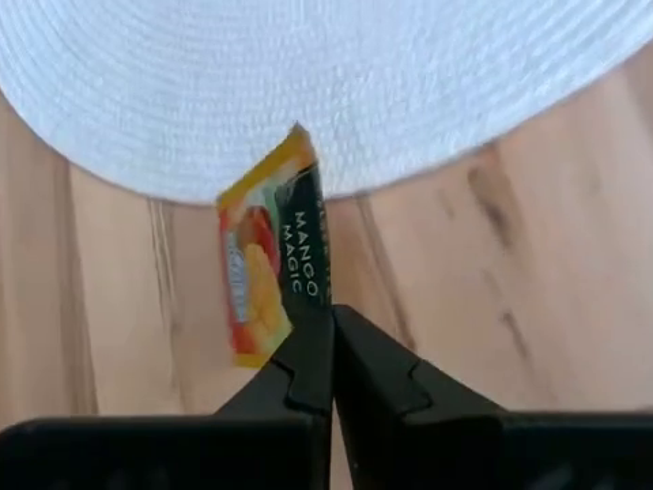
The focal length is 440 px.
(1) Does pixel (202,198) or pixel (446,300) sit farther from the camera?
Solution: pixel (202,198)
(2) Farther one, pixel (314,94) or pixel (563,391)?
Solution: pixel (314,94)
(3) Report the depth value at pixel (404,87).
Solution: roughly 0.163 meters
(4) Distance of pixel (365,271) from the lens?
Solution: roughly 0.157 meters
(5) Find the depth of pixel (412,154).
Solution: roughly 0.158 meters
(6) Now find how far pixel (446,300) is from pixel (365,271).
Solution: roughly 0.029 meters
(7) how far is pixel (563,391) from pixel (202,198) in real life
Solution: roughly 0.142 meters
